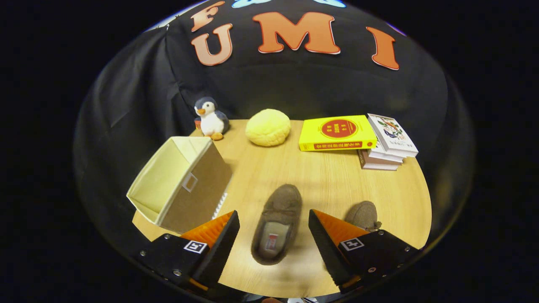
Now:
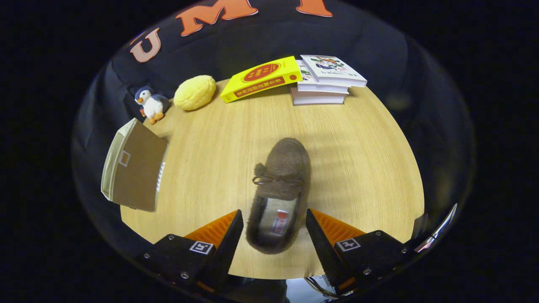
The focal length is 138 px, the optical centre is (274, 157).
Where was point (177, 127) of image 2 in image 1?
[242, 158]
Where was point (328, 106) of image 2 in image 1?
[386, 172]
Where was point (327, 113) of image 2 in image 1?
[385, 179]
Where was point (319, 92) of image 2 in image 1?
[383, 159]
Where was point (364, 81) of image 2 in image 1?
[416, 152]
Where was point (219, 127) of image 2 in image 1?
[297, 175]
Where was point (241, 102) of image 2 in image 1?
[315, 154]
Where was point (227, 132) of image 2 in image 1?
[305, 183]
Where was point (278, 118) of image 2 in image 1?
[351, 178]
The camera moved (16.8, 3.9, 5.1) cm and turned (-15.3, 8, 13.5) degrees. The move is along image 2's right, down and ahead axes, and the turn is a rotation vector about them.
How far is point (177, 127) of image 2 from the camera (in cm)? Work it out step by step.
In image 1: (242, 158)
Lens distortion: too large to triangulate
Estimated depth ≈ 40.7 cm
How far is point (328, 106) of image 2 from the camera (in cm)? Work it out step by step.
In image 1: (386, 172)
Lens distortion: too large to triangulate
Estimated depth ≈ 34.6 cm
